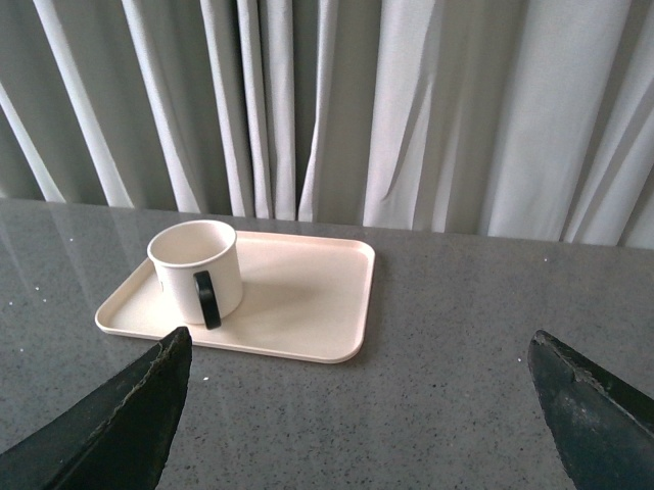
Give the depth of the surface at 277,82 relative to the camera. Give it in inches. Round it. Number only.
Answer:
21
i need the depth for the surface at 292,51
Give it in inches. Round it. Number only.
Answer:
20
What's the camera depth reading for the surface at 366,265 (inches)? Round it. Number only.
Answer:
22
Is the surface at 486,437 more than 20 inches from where the picture was taken?
Answer:
No
